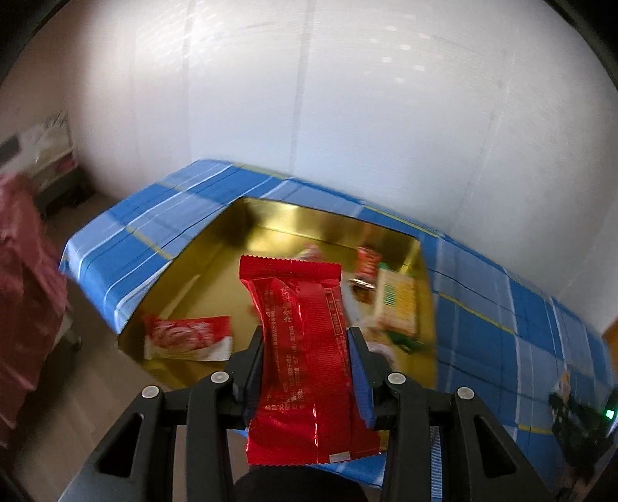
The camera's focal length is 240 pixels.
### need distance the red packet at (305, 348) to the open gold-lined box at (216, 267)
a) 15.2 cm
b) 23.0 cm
b)

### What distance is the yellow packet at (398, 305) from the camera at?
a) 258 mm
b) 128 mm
a)

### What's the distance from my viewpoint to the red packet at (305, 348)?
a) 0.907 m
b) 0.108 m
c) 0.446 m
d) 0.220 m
b)

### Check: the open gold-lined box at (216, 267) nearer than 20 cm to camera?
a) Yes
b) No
b)

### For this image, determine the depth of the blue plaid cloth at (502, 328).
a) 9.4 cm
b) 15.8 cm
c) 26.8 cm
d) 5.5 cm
c)

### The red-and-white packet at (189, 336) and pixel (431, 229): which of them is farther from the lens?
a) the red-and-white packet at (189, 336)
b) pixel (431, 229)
b)

